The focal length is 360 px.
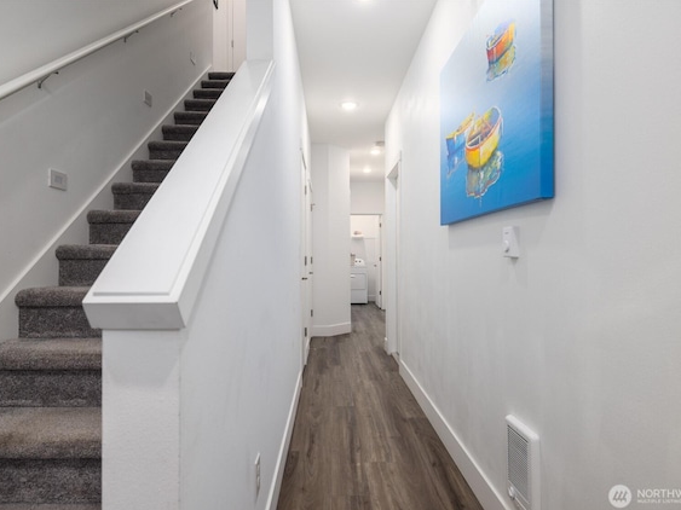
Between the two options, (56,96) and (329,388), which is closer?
(56,96)

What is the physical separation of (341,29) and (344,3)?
0.26m

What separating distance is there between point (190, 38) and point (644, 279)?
13.7 feet

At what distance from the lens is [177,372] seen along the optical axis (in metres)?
0.58

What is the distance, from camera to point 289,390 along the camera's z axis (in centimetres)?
224

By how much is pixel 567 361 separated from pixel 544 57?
93 centimetres

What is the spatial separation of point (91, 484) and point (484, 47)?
6.88ft

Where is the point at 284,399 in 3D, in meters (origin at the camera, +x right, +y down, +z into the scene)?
(-0.32, 0.82, 2.00)

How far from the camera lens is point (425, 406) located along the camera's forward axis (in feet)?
8.58

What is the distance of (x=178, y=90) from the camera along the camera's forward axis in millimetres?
3264

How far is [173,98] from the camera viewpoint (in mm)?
3155

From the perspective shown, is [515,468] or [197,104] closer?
[515,468]

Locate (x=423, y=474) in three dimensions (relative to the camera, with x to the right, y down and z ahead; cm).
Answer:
(44, 115, 187)

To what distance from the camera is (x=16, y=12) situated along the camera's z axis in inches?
58.2

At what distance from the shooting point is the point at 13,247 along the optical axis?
4.84 feet

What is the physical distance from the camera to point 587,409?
980 mm

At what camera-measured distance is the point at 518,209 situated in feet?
4.43

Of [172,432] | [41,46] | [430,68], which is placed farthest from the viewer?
[430,68]

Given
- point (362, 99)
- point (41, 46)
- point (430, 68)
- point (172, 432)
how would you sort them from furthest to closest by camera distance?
point (362, 99), point (430, 68), point (41, 46), point (172, 432)

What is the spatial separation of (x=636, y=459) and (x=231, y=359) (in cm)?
99

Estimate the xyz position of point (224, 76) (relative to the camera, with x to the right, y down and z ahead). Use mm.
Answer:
(-1366, -2092, 4153)

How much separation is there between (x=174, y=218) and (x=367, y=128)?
4.28 m

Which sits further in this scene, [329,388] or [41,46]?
[329,388]
